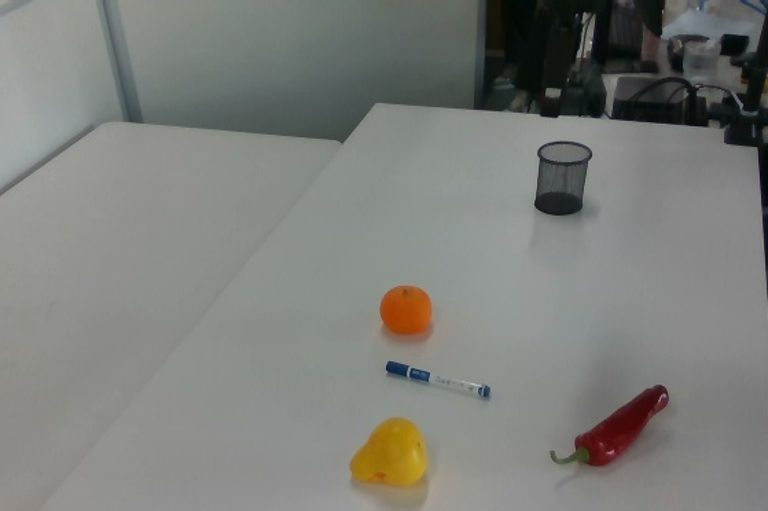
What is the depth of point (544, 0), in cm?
93.6
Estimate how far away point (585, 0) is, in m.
0.917
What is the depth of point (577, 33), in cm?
95.0
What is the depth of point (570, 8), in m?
0.922
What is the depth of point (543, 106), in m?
0.976
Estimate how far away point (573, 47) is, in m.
0.949
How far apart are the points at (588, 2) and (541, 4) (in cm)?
5.1
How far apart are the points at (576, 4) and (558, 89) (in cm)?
9.1
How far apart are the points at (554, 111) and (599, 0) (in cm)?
12.6
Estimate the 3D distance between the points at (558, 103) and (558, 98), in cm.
0.6
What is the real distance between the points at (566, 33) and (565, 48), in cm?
1.6
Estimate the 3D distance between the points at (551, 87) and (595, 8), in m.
0.093
